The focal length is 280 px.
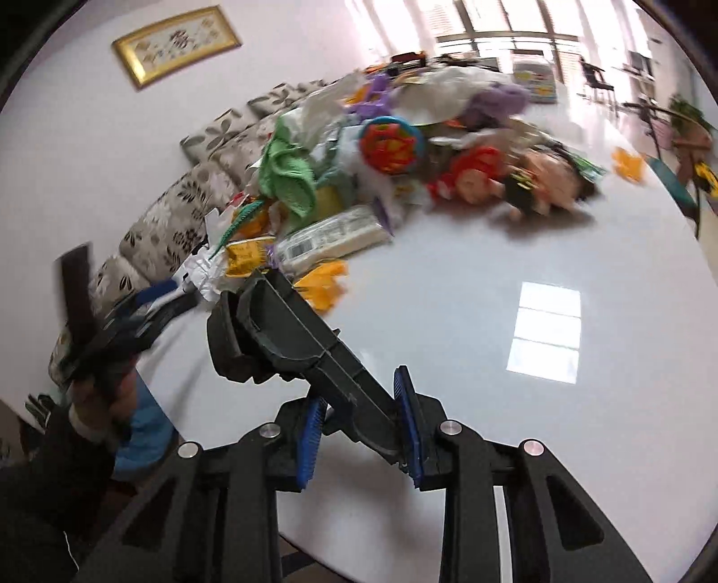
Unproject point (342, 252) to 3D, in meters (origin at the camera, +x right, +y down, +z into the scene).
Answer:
(-0.019, -0.059, 0.269)

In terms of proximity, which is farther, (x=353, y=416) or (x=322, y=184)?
(x=322, y=184)

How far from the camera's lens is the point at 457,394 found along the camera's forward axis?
0.149 m

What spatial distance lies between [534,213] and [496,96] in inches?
5.08

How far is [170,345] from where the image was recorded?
0.305m

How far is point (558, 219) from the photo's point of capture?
0.196m

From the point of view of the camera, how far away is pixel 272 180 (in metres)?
0.291

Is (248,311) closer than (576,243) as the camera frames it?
Yes

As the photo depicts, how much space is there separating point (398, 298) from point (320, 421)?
0.132m

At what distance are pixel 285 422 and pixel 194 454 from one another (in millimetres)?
34

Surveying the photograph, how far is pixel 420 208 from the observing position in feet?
0.888

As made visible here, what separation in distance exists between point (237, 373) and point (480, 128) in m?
0.306

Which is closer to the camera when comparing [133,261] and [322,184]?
[322,184]

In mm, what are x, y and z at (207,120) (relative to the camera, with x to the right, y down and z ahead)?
(-1069, -1323, 1345)

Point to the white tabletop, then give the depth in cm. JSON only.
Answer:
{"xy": [494, 251], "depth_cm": 20.2}

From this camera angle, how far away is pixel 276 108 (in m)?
1.636

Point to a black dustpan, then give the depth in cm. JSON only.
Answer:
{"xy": [287, 332], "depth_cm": 9.5}

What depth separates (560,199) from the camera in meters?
0.188

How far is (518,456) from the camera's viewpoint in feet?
0.215
